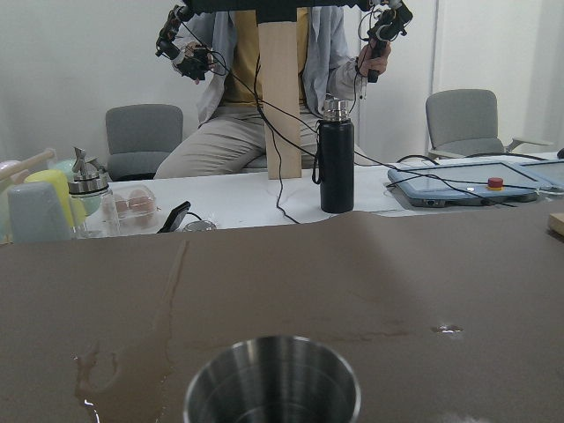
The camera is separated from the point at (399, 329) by 31.7 centimetres.
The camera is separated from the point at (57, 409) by 26.0 centimetres.
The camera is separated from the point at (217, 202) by 97.0 centimetres.
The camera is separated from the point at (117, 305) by 37.3 centimetres.
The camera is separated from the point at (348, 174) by 83.6 centimetres.
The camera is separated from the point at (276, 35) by 102.1 centimetres.
